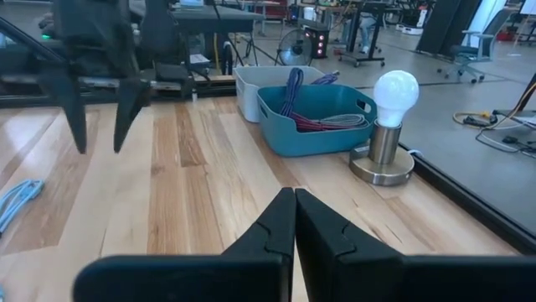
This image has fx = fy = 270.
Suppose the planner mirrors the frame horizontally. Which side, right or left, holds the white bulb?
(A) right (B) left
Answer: B
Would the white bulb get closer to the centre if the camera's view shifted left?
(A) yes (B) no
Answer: B
